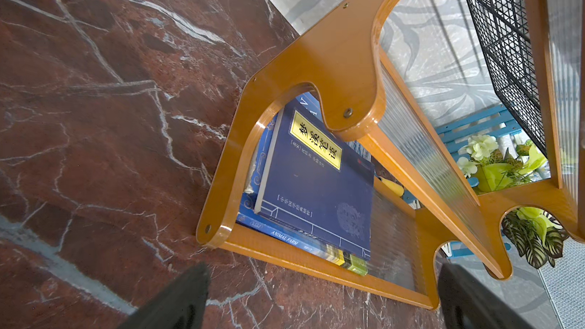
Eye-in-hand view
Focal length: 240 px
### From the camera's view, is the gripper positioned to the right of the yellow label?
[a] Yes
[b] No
a

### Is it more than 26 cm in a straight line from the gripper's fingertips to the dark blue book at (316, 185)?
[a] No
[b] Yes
a

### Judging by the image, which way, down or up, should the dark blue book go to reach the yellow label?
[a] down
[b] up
b

